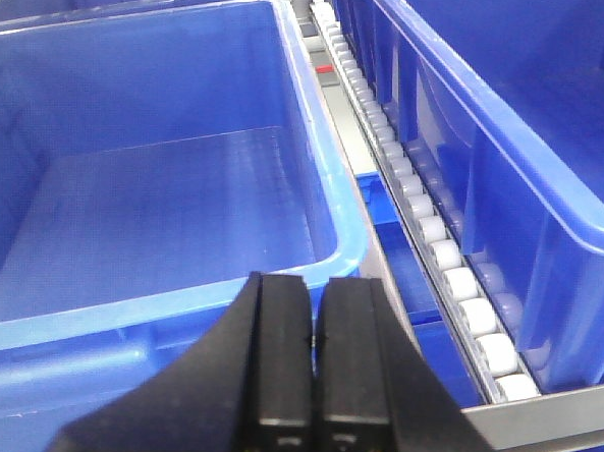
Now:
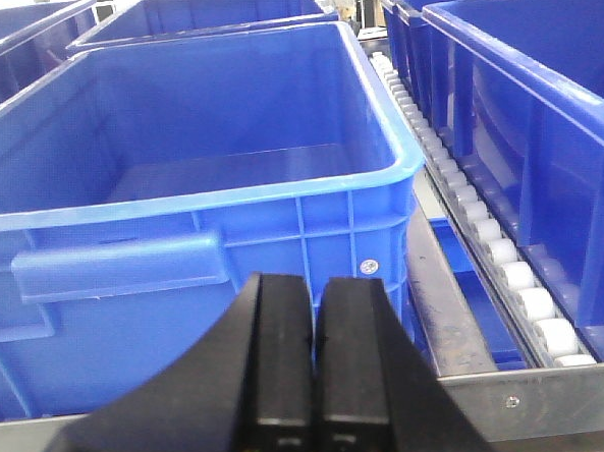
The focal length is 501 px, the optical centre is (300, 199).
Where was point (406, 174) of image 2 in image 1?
[351, 269]
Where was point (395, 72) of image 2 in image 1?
[338, 27]
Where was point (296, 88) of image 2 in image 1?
[232, 70]
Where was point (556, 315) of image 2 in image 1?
[498, 329]
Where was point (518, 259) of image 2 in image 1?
[462, 264]
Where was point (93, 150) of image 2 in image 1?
[8, 153]
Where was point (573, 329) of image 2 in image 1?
[513, 346]
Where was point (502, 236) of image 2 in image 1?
[447, 236]
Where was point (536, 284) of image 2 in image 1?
[479, 294]
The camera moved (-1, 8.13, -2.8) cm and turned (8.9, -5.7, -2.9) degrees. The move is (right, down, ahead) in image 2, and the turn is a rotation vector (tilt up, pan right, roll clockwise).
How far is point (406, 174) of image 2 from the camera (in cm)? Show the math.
Same point in image 1: (351, 269)
Lens distortion: small
With the camera's turn undone = (351, 269) rotated by (-8.9, 5.7, 2.9) degrees = (399, 357)
Shift in y = 357 - 174 = 183 px
Pixels from centre = 357 - 199 = 158 px
Depth = (focal length · move down - pixels from centre · move ahead) / shift = (501 · 8.13 - 158 · (-2.8)) / 183 = (4073.13 - (-442.4)) / 183 = 4515.53 / 183 = 24.7 cm
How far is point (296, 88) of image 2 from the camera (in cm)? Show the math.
Same point in image 1: (232, 70)
Lens distortion: small
With the camera's turn undone = (232, 70) rotated by (-8.9, 5.7, 2.9) degrees = (288, 149)
Shift in y = 149 - 88 = 61 px
Pixels from centre = 149 - 199 = -50 px
Depth = (focal length · move down - pixels from centre · move ahead) / shift = (501 · 8.13 - (-50) · (-2.8)) / 61 = (4073.13 - 140) / 61 = 3933.13 / 61 = 64.5 cm
